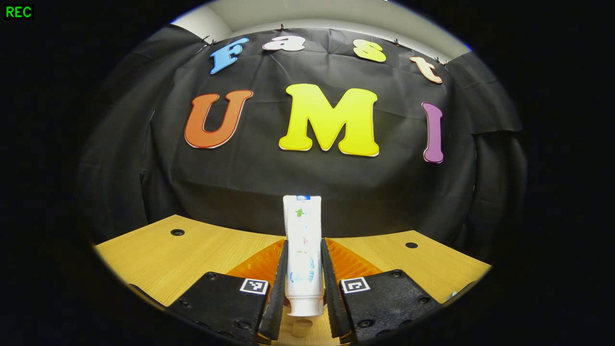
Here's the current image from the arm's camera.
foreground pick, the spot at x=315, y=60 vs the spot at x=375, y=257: The spot at x=375, y=257
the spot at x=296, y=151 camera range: 524 mm
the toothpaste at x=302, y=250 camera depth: 102 mm
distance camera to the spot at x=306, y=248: 104 mm
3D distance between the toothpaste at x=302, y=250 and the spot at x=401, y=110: 696 mm
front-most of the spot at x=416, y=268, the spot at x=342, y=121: The spot at x=416, y=268
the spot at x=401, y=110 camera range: 511 mm
